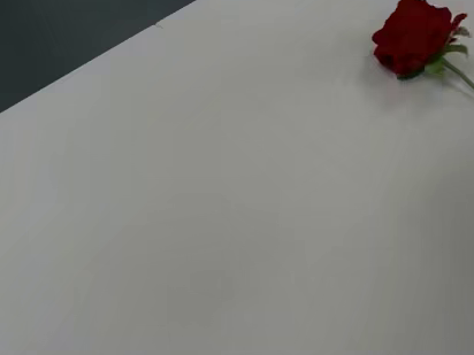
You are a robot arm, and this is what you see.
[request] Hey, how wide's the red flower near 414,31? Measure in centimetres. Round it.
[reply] 6 centimetres
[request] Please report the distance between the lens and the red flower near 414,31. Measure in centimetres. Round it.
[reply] 45 centimetres
